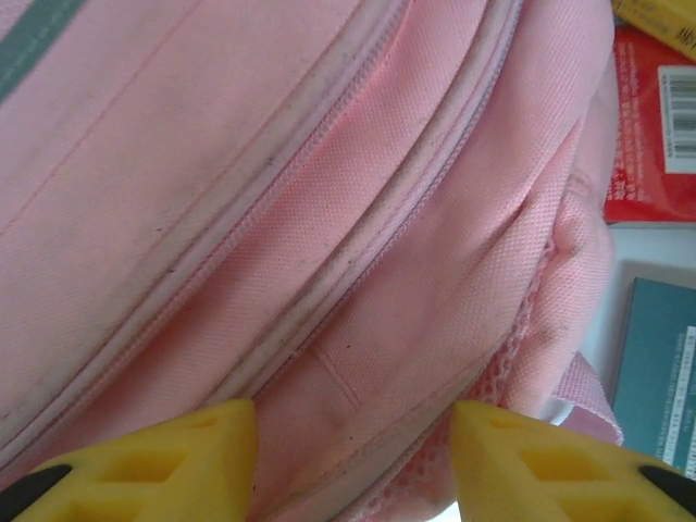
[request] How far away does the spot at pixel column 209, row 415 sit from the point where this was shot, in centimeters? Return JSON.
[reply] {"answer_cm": 8}
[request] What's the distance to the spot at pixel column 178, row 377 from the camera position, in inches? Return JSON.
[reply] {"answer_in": 4}
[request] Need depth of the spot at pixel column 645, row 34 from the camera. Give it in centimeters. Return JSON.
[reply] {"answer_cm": 16}
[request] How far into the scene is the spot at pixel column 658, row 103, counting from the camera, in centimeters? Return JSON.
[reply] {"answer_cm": 16}
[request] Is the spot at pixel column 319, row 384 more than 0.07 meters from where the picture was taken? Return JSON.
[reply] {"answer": true}
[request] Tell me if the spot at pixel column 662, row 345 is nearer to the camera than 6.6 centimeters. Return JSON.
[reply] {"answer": false}
